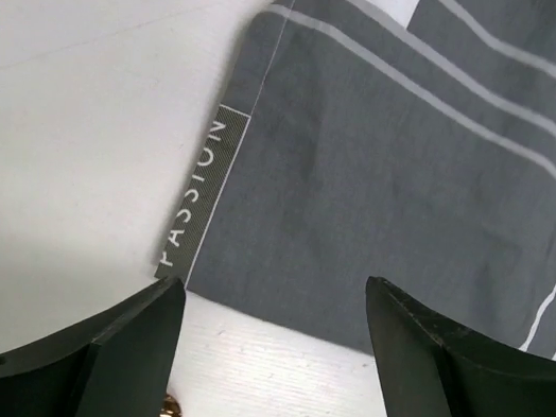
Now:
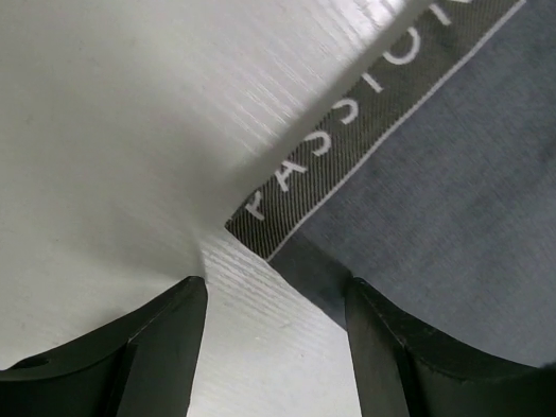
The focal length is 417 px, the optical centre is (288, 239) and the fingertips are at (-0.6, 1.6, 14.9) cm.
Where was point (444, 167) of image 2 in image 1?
[257, 202]
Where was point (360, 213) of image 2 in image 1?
[223, 243]
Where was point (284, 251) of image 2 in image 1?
[192, 279]
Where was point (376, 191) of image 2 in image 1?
[226, 228]
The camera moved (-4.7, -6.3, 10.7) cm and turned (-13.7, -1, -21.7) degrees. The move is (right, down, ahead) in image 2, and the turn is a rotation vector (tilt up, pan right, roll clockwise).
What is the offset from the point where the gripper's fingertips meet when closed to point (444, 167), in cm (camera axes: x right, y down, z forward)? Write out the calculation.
Same point in image 1: (257, 202)
Lens distortion: small
Without the rotation = (257, 202) rotated by (13.7, 1, 21.7) degrees = (299, 92)
Parallax in x = 299 − 444 = -145 px
Pixels from centre = 299 − 288 = 11 px
Depth = (focal length × move right − pixels from centre × move ahead) ÷ parallax = (417 × (-4.7) − 11 × 10.7) ÷ (-145) = (-1959.9 − 117.7) ÷ (-145) = -2077.6 ÷ (-145) = 14.3 cm
Right of the camera = (x − centre x) × depth ÷ focal length = (444 − 288) × 14.3 ÷ 417 = 5.3 cm
Down from the camera = (y − centre y) × depth ÷ focal length = (167 − 239) × 14.3 ÷ 417 = -2.5 cm
From the fingertips = (right, down, depth) − fingertips = (5.3, -2.5, 14.3) − (-0.6, 1.6, 14.9) = (5.9, -4.1, -0.6) cm
Would the fingertips close on that exact spot? no
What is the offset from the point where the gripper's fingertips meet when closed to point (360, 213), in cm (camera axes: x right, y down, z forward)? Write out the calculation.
Same point in image 1: (223, 243)
Lens distortion: small
Without the rotation = (223, 243) rotated by (13.7, 1, 21.7) degrees = (251, 120)
Parallax in x = 251 − 360 = -109 px
Pixels from centre = 251 − 288 = -37 px
Depth = (focal length × move right − pixels from centre × move ahead) ÷ parallax = (417 × (-4.7) − (-37) × 10.7) ÷ (-109) = (-1959.9 − (-395.9)) ÷ (-109) = -1564 ÷ (-109) = 14.3 cm
Right of the camera = (x − centre x) × depth ÷ focal length = (360 − 288) × 14.3 ÷ 417 = 2.5 cm
Down from the camera = (y − centre y) × depth ÷ focal length = (213 − 239) × 14.3 ÷ 417 = -0.9 cm
From the fingertips = (right, down, depth) − fingertips = (2.5, -0.9, 14.3) − (-0.6, 1.6, 14.9) = (3.1, -2.5, -0.6) cm
Would the fingertips close on that exact spot? no
